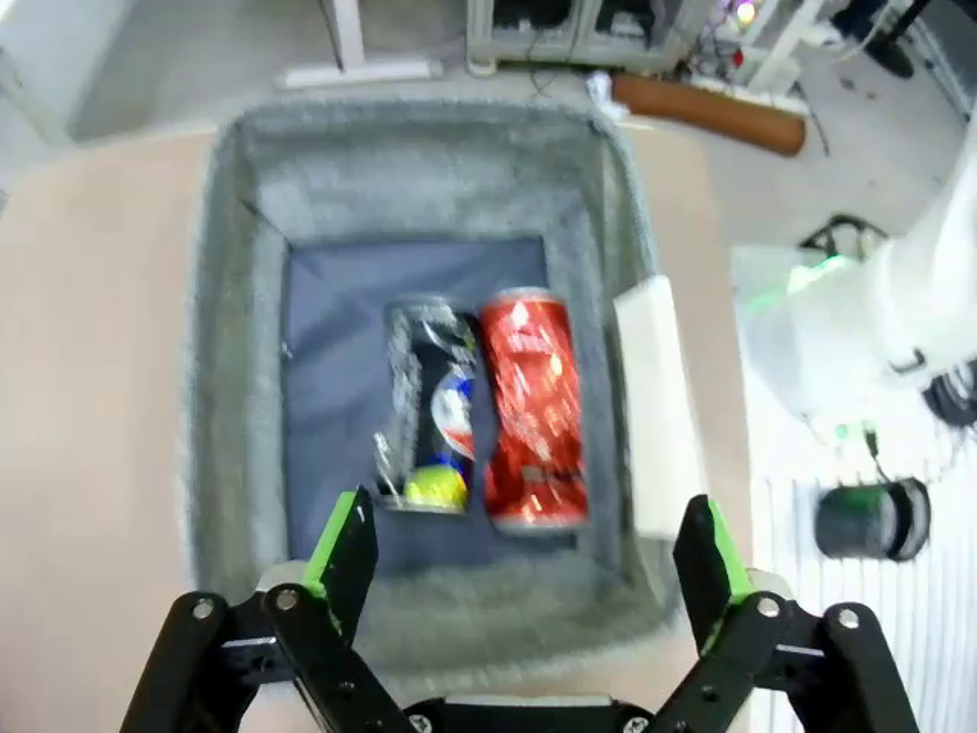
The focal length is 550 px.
Input: Teleop here, how wide is the red can seen at (535,474) so I can set the jaws? Roughly is fine.
Output: 43 mm
Input: Length of the red can seen at (535,474)? Roughly is fine.
Output: 125 mm
Input: What distance is the red can seen at (535,474) from the camera at? Roughly is fine.
Output: 275 mm
Input: Judging from the image, how far is the black can seen at (425,449) from the grey basket seen at (303,171)? Roughly is fine.
Output: 177 mm
